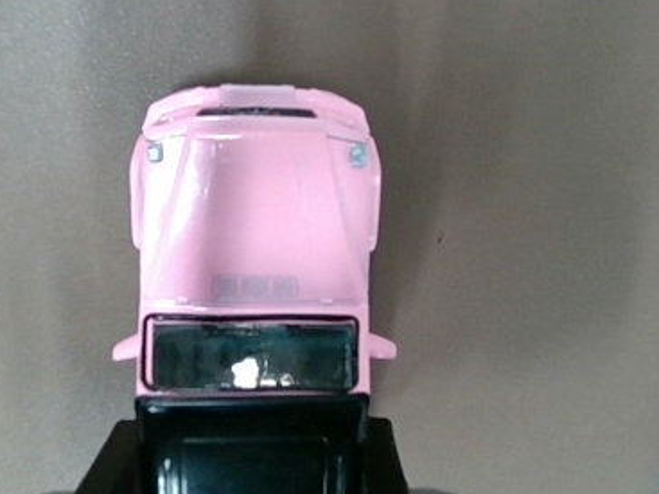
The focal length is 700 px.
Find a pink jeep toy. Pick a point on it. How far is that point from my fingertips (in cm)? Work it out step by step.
Where the fingertips would meet: pixel (251, 454), depth ≈ 16.4 cm
Pink jeep toy: pixel (255, 178), depth ≈ 13.1 cm
Forward = object depth - fingertip depth = 13.1 - 16.4 = -3.3 cm
Right of the fingertips ≈ 0.3 cm
Down from the fingertips ≈ -6.5 cm
Total distance = √(forward² + right² + down²) = √((-3.3)² + 0.3² + (-6.5)²) = 7.3 cm
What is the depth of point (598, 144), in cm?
16.7
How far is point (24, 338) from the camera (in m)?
0.173
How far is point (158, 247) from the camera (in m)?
0.132
